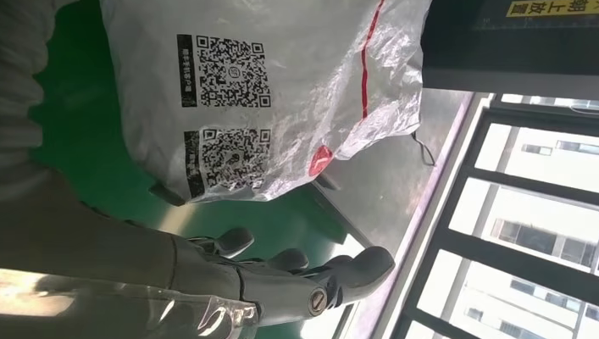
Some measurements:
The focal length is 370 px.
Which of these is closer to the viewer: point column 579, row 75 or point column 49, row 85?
Point column 49, row 85.
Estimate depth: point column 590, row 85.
0.329 m.
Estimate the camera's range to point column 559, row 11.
0.359 m.
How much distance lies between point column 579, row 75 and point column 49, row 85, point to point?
0.433 m.
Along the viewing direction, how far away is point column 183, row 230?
0.367 m.
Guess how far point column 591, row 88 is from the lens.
0.332 m.
